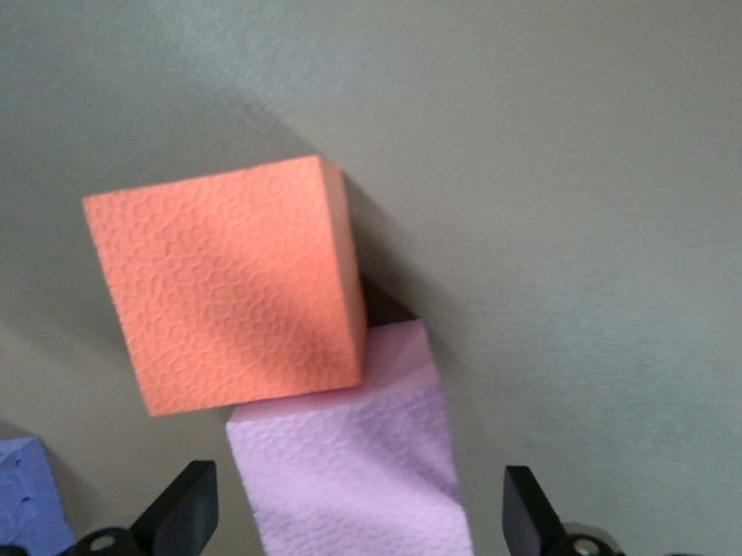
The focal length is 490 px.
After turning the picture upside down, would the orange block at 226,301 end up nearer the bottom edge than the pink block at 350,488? yes
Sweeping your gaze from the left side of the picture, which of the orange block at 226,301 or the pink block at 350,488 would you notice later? the pink block
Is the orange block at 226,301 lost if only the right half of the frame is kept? yes
